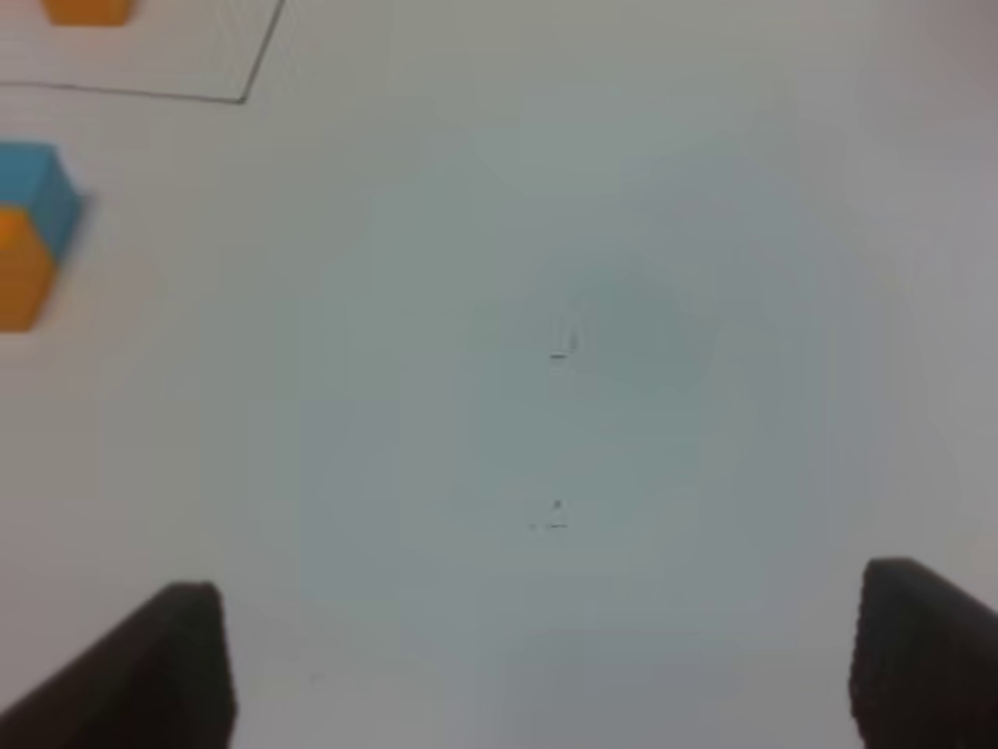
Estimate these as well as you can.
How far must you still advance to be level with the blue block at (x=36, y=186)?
13.0 inches ahead.
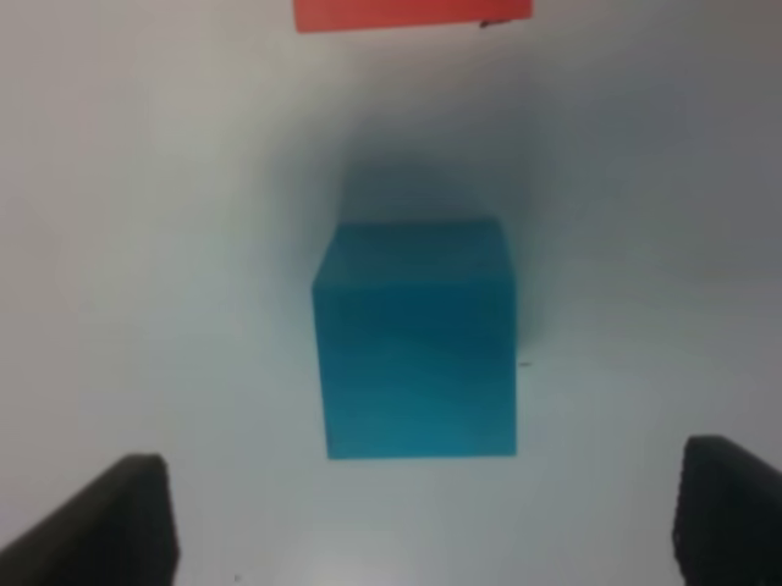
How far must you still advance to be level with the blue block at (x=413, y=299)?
1.3 inches ahead.
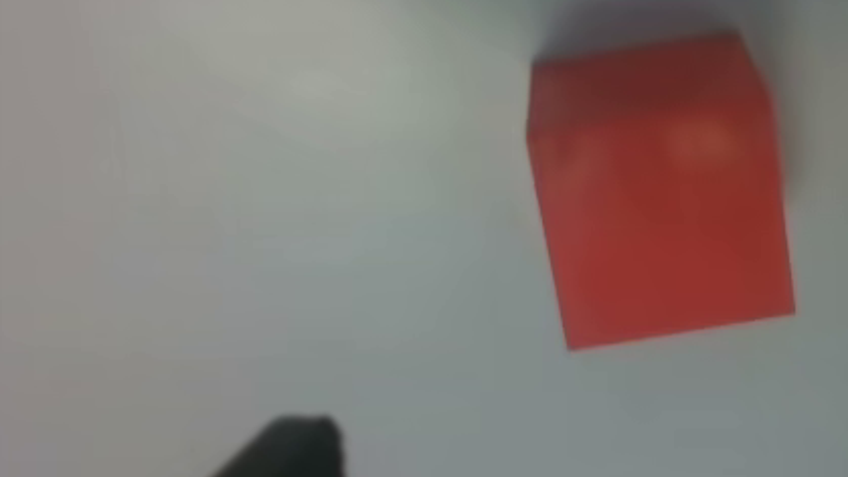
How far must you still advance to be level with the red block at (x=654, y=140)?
3.1 inches ahead.
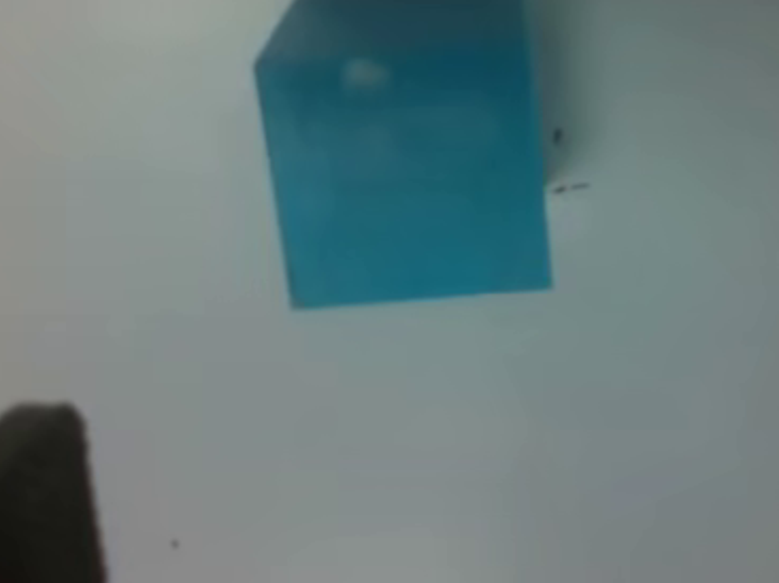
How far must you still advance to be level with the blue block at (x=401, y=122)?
2.9 inches ahead.
